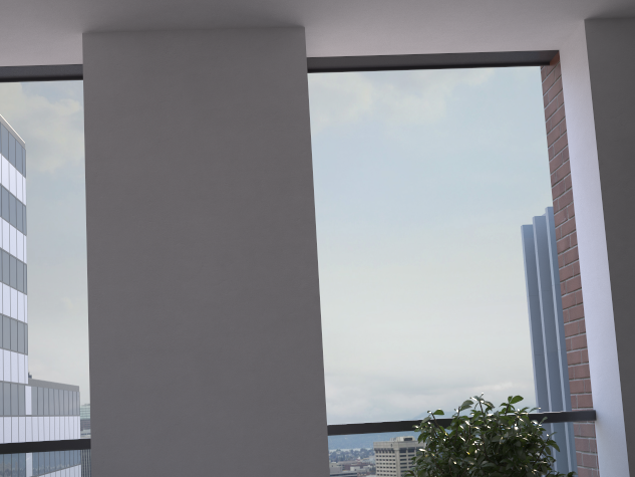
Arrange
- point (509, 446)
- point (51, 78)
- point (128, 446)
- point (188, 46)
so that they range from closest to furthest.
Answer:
1. point (509, 446)
2. point (128, 446)
3. point (188, 46)
4. point (51, 78)

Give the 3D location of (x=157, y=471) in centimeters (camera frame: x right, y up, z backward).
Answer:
(-67, -98, -369)

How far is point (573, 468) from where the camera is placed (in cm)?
414

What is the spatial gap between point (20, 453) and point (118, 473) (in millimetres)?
613

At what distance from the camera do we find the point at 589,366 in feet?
13.9

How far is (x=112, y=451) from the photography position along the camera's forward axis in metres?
3.69

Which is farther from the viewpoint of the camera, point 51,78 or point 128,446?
point 51,78

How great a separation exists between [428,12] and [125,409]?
2.19m

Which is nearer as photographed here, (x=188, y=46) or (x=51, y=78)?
(x=188, y=46)

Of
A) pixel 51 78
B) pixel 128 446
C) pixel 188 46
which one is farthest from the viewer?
pixel 51 78

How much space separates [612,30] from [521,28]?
0.42m

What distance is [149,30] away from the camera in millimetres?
4057

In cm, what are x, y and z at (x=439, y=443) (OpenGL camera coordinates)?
(51, -85, -367)

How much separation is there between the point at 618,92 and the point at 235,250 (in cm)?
190

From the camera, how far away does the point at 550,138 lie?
15.5 feet

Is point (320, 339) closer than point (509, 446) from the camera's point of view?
No

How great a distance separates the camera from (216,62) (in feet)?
13.3

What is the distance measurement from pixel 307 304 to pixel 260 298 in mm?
207

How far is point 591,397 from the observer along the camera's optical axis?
4.23 meters

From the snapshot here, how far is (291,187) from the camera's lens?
13.0 ft

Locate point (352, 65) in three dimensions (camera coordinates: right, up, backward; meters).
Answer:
(0.18, 0.88, -4.59)

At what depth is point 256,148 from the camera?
3991 mm

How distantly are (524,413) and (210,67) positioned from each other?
6.68ft
